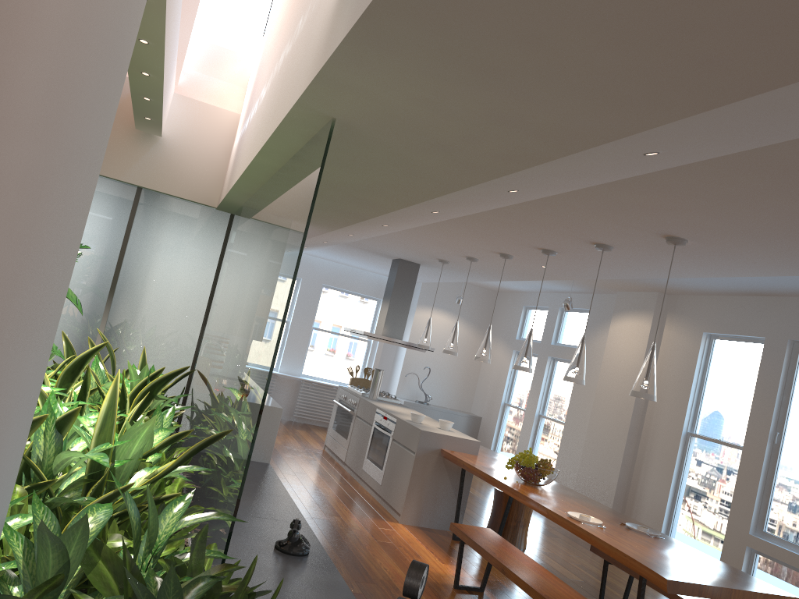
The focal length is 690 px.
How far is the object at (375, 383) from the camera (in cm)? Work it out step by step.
Edge pixels: (379, 368), (372, 399)
Real size ≈ 36.6 cm
Size in pixels = √((379 - 372)² + (399 - 368)²) = 32 px
Depth = focal length × real size / size in pixels = 690 × 36.6 / 32 = 789.2 cm
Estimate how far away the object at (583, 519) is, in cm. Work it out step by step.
Edge pixels: (567, 514), (603, 522)
Real size ≈ 23.3 cm
Size in pixels = √((603 - 567)² + (522 - 514)²) = 37 px
Depth = focal length × real size / size in pixels = 690 × 23.3 / 37 = 434.5 cm
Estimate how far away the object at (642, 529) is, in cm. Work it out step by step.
Edge pixels: (625, 522), (663, 537)
Real size ≈ 26.3 cm
Size in pixels = √((663 - 625)² + (537 - 522)²) = 41 px
Depth = focal length × real size / size in pixels = 690 × 26.3 / 41 = 442.6 cm
